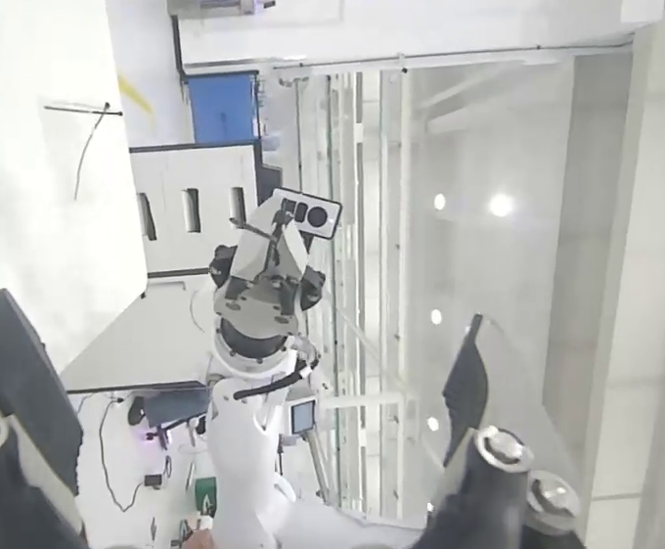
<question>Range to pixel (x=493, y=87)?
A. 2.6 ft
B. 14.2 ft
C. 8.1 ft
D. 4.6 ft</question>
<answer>B. 14.2 ft</answer>
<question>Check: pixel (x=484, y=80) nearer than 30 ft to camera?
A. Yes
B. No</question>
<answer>A. Yes</answer>
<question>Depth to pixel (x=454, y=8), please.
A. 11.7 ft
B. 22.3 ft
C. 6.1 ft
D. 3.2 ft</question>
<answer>A. 11.7 ft</answer>
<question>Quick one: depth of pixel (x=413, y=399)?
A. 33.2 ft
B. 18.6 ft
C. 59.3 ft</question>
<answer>B. 18.6 ft</answer>
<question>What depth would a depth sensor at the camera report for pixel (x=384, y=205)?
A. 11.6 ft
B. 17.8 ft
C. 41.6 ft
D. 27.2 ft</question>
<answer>B. 17.8 ft</answer>
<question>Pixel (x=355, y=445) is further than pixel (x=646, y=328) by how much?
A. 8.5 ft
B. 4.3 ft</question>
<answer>A. 8.5 ft</answer>
